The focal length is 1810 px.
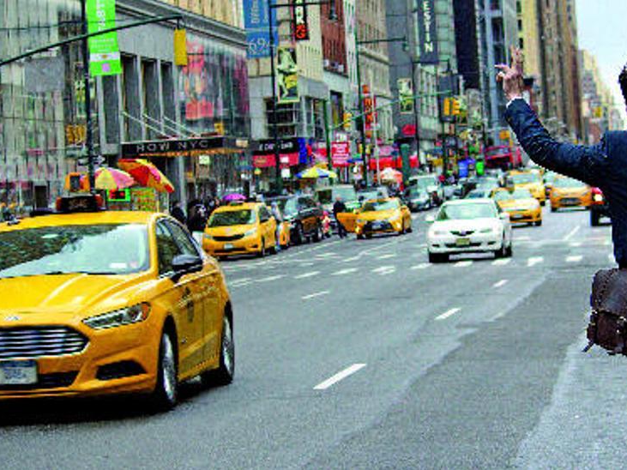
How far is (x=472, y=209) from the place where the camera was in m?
42.0

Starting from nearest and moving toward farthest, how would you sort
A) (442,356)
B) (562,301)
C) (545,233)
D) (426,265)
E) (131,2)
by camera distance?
(442,356) < (562,301) < (426,265) < (545,233) < (131,2)

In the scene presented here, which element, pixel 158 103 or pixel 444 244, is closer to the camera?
pixel 444 244

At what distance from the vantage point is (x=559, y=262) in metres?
37.0

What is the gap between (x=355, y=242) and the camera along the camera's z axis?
6349 cm

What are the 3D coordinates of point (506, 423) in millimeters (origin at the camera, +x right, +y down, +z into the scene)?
(1241, 1212, 11627)

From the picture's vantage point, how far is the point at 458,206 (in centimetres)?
4237

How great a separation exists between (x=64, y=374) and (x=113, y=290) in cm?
78

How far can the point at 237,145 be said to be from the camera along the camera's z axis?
245 ft

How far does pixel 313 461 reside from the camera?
10.1 metres

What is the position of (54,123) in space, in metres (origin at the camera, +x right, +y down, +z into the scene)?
(-9.37, -4.02, 66.01)

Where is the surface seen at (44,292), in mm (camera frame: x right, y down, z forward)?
(-1883, 405, 12756)

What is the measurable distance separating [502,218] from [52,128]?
91.8 ft

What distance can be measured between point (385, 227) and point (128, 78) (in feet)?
49.6

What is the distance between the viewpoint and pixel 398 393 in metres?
13.7

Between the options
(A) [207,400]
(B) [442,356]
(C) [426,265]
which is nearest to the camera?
(A) [207,400]

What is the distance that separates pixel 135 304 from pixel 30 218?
8.06 feet

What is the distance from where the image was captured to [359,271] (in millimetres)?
38240

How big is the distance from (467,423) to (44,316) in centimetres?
296

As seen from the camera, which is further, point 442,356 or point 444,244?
point 444,244

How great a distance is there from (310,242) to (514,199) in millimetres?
8704

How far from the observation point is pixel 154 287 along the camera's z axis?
1312cm

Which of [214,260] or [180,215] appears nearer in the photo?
[214,260]
